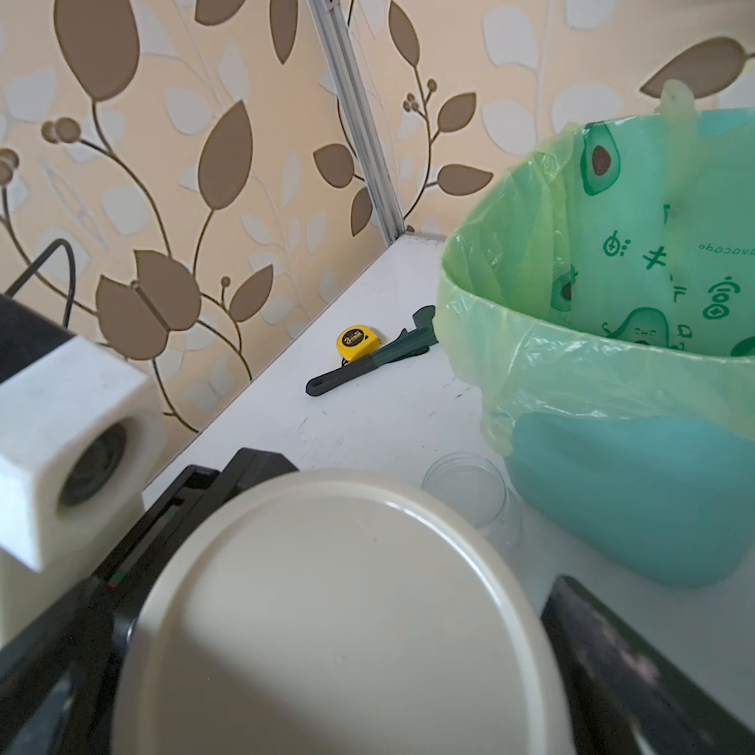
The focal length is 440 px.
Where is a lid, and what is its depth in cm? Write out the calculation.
Pixel: (342, 627)
Edge pixels: (140, 612), (533, 612)
Span in the image = 533 - 140 = 393 px
Physical span ~ 7.8 cm
Depth = focal length * physical span / span in the image = 440 * 7.8 / 393 = 8.7 cm
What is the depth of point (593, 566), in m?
0.375
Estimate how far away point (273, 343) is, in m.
0.821
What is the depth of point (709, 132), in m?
0.292
